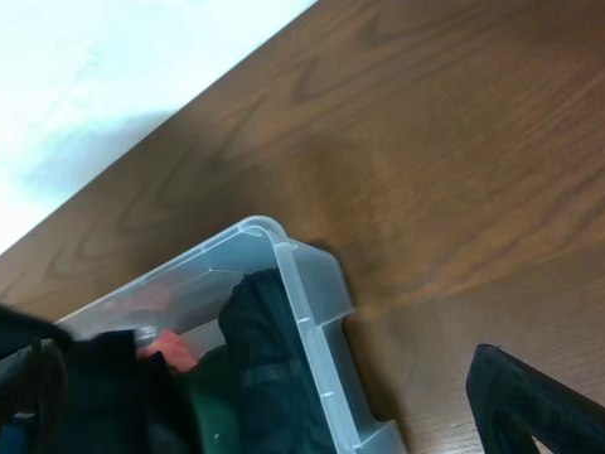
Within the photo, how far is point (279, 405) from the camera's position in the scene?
1.180 ft

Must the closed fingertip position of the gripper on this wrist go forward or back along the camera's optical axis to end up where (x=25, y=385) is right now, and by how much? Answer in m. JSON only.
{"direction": "back", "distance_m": 0.018}

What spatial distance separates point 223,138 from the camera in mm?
517

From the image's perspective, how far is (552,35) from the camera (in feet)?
1.16

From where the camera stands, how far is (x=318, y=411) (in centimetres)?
34.4

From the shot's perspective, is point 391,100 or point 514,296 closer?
point 514,296

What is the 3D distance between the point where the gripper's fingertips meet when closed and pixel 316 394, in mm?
278

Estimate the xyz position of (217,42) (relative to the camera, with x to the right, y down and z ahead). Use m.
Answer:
(-0.102, -0.220, 0.477)

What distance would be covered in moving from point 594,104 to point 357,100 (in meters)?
0.20

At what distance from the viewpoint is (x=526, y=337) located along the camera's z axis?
0.34 metres

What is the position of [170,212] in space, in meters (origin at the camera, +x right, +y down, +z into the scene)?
(-0.182, -0.020, 0.549)

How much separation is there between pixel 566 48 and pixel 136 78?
44.1 cm

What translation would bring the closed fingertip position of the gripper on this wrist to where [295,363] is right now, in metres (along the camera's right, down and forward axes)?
(0.002, 0.089, 0.276)

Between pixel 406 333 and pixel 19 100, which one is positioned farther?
pixel 19 100

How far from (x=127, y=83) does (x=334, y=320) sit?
0.38 metres

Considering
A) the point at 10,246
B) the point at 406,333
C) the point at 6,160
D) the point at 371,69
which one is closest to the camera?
the point at 406,333

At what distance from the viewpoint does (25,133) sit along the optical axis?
1.653ft

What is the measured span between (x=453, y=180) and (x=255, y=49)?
0.29 meters

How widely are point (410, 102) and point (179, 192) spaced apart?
0.31m

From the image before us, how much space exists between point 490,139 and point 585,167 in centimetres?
7.2

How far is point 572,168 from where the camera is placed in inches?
13.33

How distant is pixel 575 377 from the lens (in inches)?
12.78

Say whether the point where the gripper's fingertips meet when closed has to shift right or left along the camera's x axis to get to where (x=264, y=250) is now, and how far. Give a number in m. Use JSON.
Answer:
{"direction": "left", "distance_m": 0.027}

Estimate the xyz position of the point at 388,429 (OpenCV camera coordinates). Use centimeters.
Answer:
(7.5, 17.7, 36.5)

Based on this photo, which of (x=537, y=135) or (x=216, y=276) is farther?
(x=216, y=276)

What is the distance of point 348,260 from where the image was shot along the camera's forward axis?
0.42 meters

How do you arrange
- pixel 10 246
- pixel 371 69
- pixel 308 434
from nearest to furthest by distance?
1. pixel 308 434
2. pixel 371 69
3. pixel 10 246
